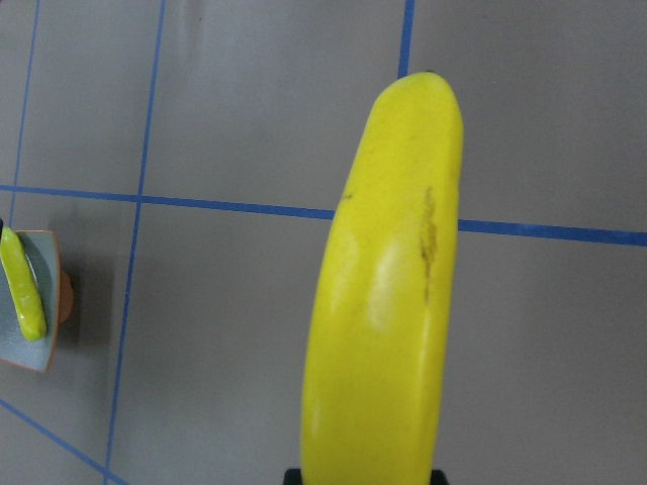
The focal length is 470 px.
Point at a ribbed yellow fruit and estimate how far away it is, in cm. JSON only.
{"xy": [380, 313], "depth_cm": 11.9}
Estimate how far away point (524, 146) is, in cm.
39.4
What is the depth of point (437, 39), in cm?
44.7
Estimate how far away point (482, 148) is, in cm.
41.4
